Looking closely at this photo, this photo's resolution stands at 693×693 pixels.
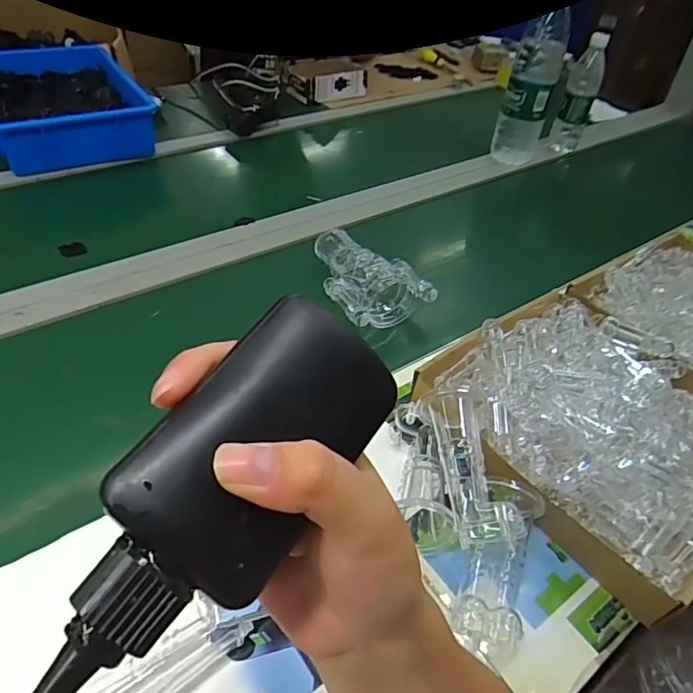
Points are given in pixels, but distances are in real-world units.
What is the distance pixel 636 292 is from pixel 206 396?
71.2 centimetres

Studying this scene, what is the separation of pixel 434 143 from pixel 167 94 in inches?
30.80

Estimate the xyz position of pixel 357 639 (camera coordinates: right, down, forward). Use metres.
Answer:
(0.004, 0.108, 0.196)

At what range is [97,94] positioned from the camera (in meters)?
1.128

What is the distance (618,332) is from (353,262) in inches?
14.01

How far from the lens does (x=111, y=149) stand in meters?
0.961

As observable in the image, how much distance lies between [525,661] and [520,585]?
0.056 metres

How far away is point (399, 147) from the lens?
5.303ft

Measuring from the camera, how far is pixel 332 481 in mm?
151

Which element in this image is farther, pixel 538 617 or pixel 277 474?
pixel 538 617

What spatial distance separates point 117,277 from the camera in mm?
733

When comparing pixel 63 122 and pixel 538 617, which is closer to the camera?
pixel 538 617

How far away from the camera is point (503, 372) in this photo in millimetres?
562

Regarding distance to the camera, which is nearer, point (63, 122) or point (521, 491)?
point (521, 491)

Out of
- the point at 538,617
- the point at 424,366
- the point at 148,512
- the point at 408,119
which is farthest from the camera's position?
the point at 408,119

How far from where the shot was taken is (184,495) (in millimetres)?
148

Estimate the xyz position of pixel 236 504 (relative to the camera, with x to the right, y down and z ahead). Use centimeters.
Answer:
(-3.1, 4.5, 15.1)

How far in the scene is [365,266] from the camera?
2.381 ft

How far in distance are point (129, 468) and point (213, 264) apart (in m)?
0.668

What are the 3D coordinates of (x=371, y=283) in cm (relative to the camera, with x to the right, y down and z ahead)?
(3.4, -8.3, 70.4)

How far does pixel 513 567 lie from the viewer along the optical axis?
44.9cm

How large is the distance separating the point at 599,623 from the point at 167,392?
45.9cm

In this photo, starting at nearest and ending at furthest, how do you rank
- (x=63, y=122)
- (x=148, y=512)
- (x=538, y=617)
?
(x=148, y=512), (x=538, y=617), (x=63, y=122)
